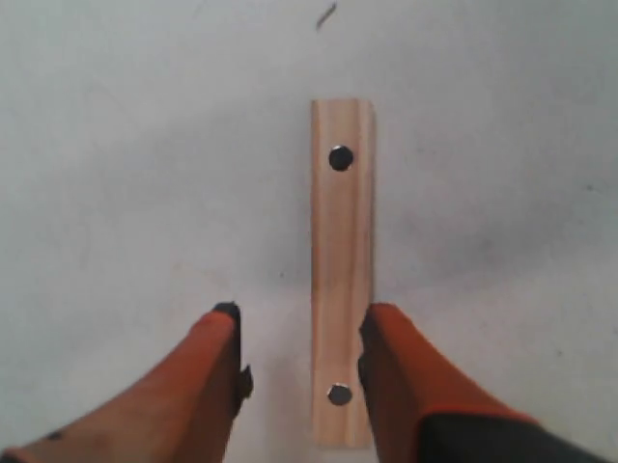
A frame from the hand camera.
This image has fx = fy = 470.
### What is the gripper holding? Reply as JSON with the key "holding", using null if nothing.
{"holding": null}

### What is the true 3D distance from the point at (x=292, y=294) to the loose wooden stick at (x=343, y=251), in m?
0.024

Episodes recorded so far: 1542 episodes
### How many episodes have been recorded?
So far, 1542 episodes have been recorded.

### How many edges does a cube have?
A cube has 12 edges.

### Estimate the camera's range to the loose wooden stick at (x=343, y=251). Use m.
0.149

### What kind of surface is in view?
A plain, pale grey surface

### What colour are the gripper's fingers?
The gripper's fingers are orange with some black parts.

